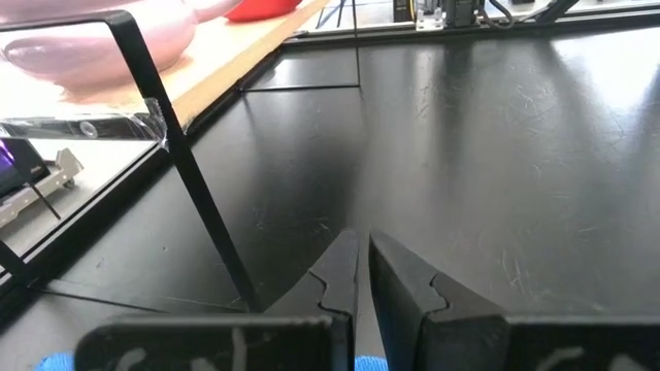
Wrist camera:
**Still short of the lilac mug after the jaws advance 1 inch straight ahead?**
yes

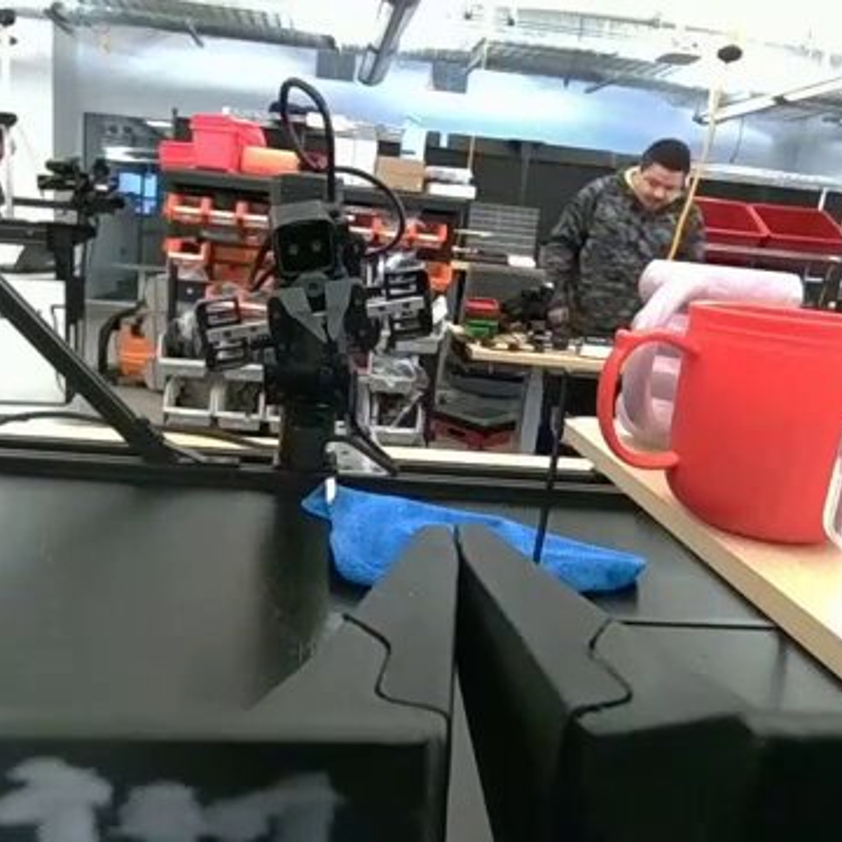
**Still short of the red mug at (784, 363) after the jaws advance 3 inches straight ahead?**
yes

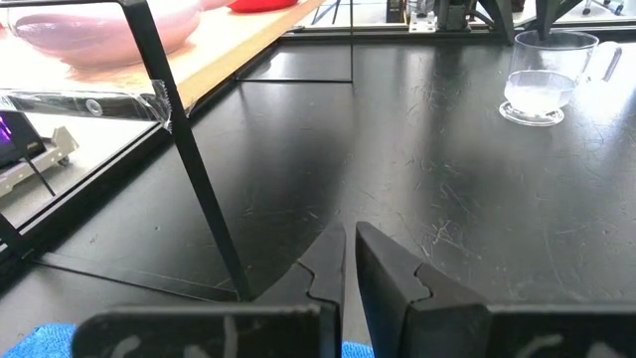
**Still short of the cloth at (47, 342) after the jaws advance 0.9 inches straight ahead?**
yes

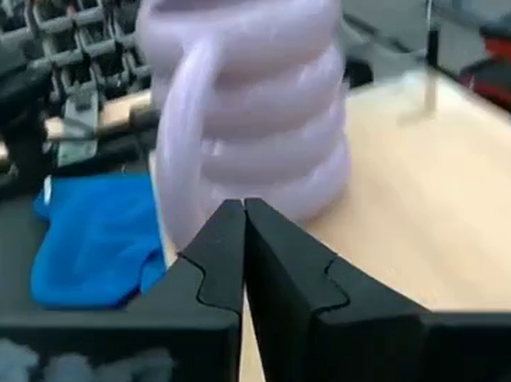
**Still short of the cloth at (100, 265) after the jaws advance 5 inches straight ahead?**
yes

